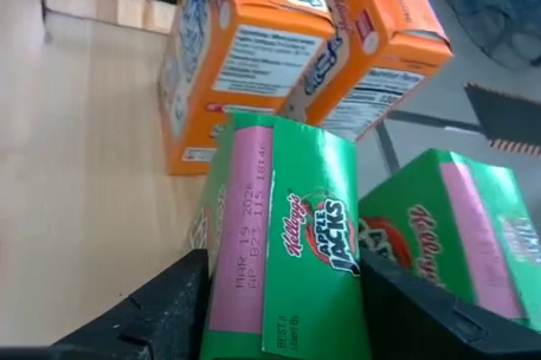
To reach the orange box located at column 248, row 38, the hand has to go left.
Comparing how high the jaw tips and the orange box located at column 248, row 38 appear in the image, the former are lower.
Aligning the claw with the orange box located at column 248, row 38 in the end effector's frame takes 1 cm left and 6 cm up.
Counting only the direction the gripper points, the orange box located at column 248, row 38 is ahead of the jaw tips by 6 cm.
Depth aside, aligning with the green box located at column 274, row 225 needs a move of 1 cm left and 2 cm up.
